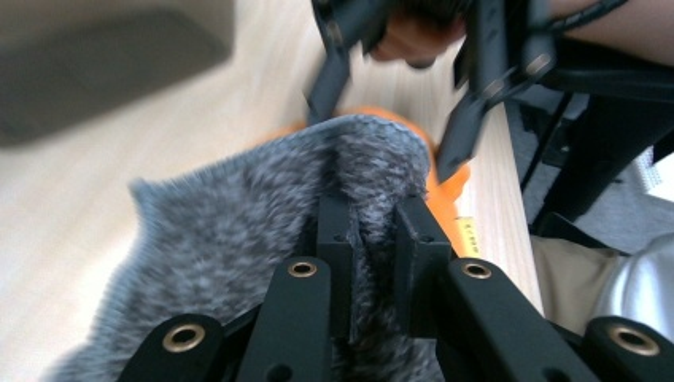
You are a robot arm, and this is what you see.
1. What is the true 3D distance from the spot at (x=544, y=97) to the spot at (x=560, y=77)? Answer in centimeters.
135 cm
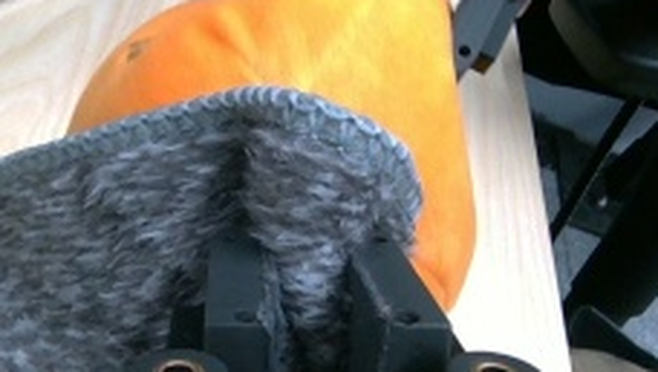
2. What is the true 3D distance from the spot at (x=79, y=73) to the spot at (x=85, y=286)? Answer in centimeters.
18 cm
